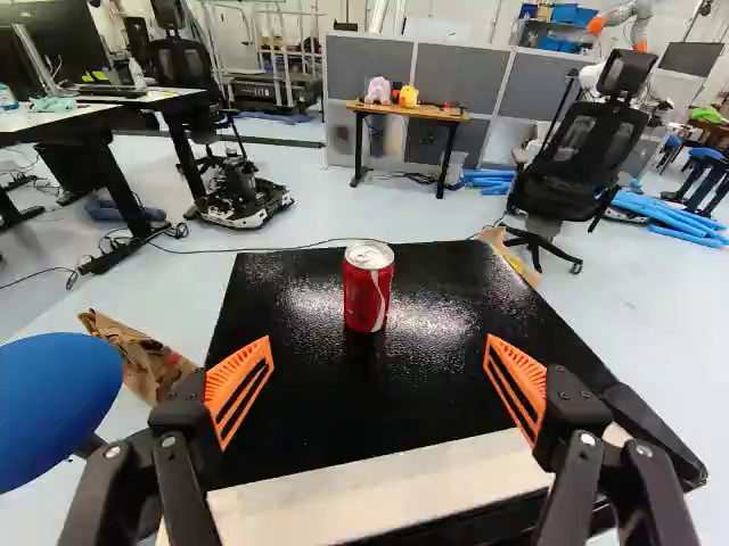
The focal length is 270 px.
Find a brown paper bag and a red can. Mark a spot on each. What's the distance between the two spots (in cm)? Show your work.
Brown paper bag: at (142, 358), depth ≈ 89.1 cm
Red can: at (367, 288), depth ≈ 29.6 cm
Gap across the image ≈ 80.5 cm
Depth gap = 89.1 − 29.6 = 59.5 cm
Distance = √(gap across the image² + depth gap²) = √(80.5² + 59.5²) = 100.1 cm
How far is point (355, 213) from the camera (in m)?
2.311
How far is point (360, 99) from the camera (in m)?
2.528
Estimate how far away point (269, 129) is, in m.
4.167
